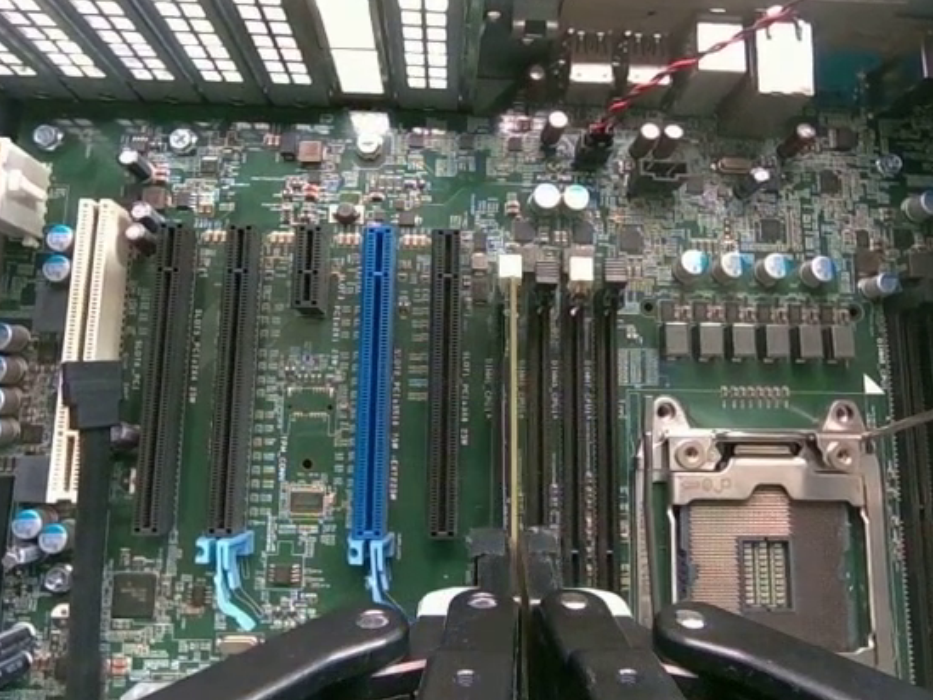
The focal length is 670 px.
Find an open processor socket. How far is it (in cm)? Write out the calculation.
Position in the image: (769, 544)
Edges: (668, 543), (883, 526)
Size in pixels = √((883 - 668)² + (543 - 526)²) = 216 px
Real size ≈ 6.6 cm
Depth = focal length × real size / size in pixels = 670 × 6.6 / 216 = 20.5 cm
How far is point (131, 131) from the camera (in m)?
0.21
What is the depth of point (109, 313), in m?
0.19
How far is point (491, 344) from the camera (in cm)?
20.4
